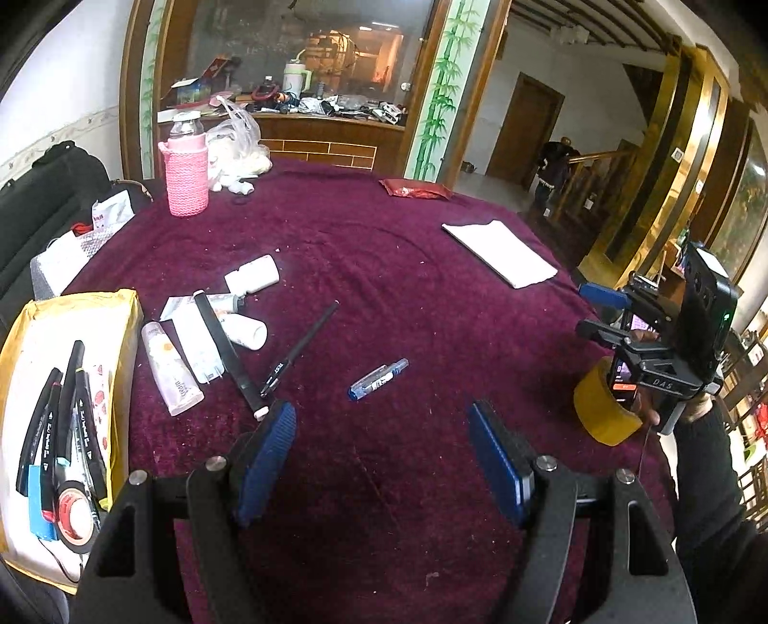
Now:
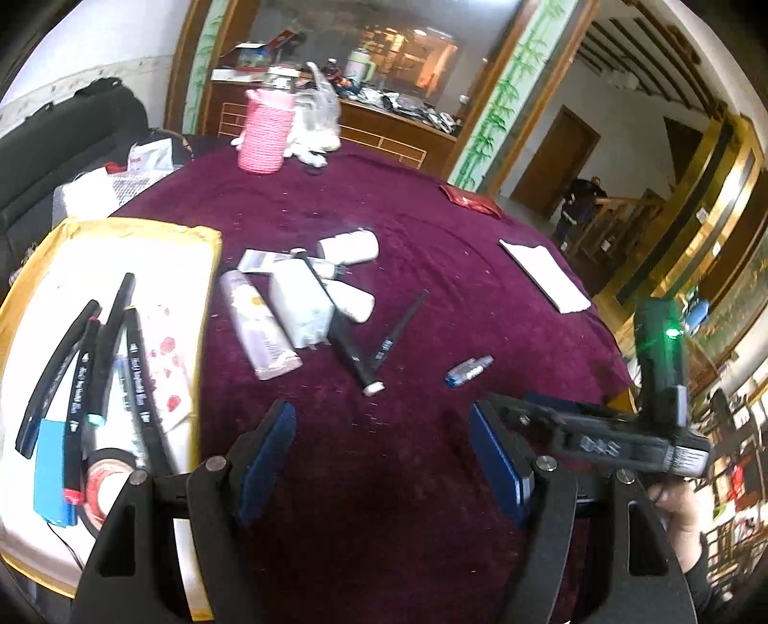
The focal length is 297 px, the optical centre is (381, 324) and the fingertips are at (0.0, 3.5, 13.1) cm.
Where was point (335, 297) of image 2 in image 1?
[229, 331]
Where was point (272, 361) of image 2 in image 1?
[181, 398]
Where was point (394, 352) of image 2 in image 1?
[292, 373]
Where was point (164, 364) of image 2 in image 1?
[98, 413]
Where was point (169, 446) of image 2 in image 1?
[106, 476]
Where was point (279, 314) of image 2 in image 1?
[185, 355]
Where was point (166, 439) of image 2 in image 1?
[105, 471]
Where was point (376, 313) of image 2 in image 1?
[276, 336]
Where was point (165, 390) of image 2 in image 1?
[100, 433]
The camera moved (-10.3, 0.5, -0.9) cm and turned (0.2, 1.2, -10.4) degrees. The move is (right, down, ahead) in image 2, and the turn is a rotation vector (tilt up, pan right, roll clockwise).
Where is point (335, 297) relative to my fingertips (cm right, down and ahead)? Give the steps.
Match in image 1: (229, 331)
Lens distortion: too large to triangulate
Estimated depth ~ 25.3 cm
Right of the camera = (x - centre x) * depth / focal length = (335 - 381) * 25.3 / 297 = -3.9 cm
Down from the camera = (y - centre y) * depth / focal length = (297 - 324) * 25.3 / 297 = -2.3 cm
Offset = (right, down, depth) - fingertips = (-3.9, -2.3, 25.3) - (0.0, 3.5, 13.1) = (-3.9, -5.8, 12.2) cm
If I closed now, would that point be between the fingertips? no
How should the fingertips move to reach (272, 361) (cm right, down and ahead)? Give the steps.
Match in image 1: (181, 398)
Lens distortion: too large to triangulate
Estimated depth ~ 21.1 cm
Right of the camera ~ -8.2 cm
Down from the camera ~ 2.8 cm
Offset = (right, down, depth) - fingertips = (-8.2, 2.8, 21.1) - (0.0, 3.5, 13.1) = (-8.2, -0.7, 8.0) cm
If I closed now, would that point be between the fingertips? no
